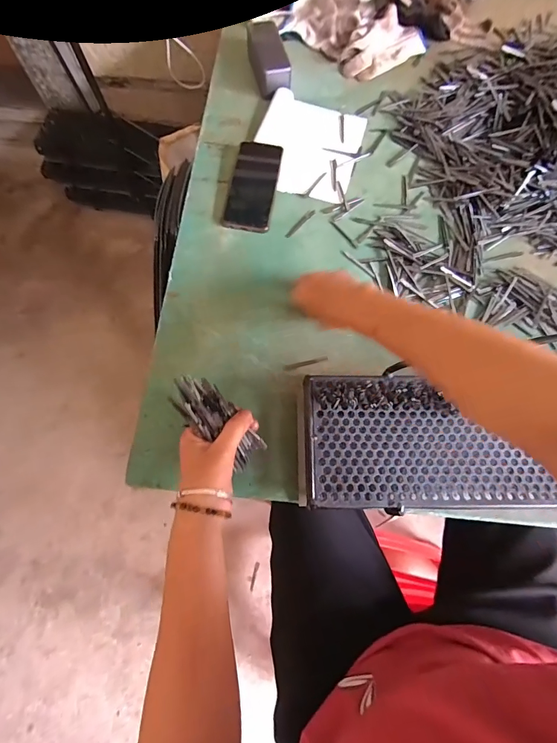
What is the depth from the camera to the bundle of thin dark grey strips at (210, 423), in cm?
38.5
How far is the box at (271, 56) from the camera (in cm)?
65.0
